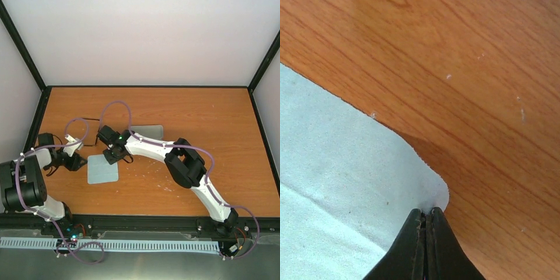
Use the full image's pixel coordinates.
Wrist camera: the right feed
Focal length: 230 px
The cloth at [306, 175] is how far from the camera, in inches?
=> About 4.5in.
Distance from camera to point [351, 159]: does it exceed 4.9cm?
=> Yes.
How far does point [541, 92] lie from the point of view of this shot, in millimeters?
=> About 99mm.
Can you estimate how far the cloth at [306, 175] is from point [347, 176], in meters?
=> About 0.021m.
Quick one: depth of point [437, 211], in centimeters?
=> About 8.6cm.
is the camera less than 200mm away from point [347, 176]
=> Yes.
